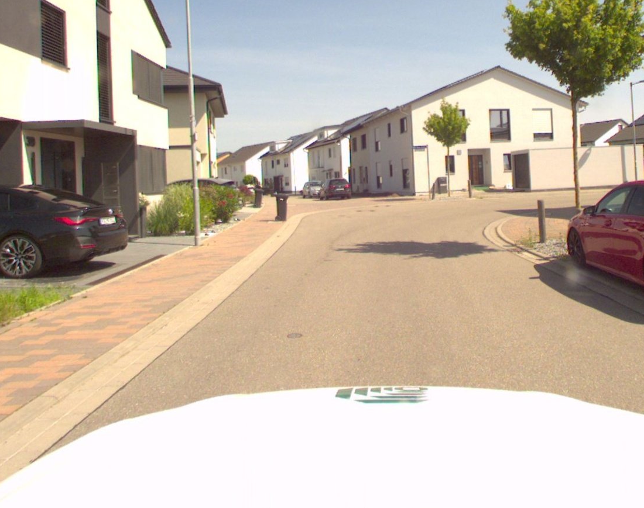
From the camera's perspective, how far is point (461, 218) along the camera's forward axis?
1927cm

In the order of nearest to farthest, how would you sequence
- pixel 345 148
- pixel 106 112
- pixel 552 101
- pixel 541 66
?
pixel 541 66 → pixel 106 112 → pixel 552 101 → pixel 345 148

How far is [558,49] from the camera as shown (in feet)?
33.8

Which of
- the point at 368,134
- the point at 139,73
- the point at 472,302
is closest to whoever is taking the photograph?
the point at 472,302

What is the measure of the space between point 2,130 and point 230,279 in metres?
6.52

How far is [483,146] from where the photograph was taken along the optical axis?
1479 inches

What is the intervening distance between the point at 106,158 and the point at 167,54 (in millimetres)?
7424

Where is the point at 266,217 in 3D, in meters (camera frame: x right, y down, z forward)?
(-2.02, -1.42, 21.87)

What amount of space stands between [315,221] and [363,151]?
31.6 metres

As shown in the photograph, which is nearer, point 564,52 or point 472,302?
point 472,302

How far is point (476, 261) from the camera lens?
33.1ft

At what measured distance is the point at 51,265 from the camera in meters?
9.13

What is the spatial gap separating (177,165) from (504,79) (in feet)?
79.2

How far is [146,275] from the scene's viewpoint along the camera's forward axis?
9642 millimetres

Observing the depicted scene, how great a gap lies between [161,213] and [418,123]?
966 inches

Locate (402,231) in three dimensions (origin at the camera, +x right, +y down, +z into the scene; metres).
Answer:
(2.29, -0.65, 15.64)

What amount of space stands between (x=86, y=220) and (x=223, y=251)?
11.3ft

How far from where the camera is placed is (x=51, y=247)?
913 cm

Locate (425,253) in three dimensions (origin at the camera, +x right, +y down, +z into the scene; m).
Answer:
(2.12, -0.03, 11.34)

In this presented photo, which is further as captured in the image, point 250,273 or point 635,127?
point 635,127

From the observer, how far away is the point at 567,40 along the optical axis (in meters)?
9.61

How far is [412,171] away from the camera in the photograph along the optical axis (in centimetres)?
3711

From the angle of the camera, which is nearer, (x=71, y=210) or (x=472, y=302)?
(x=472, y=302)
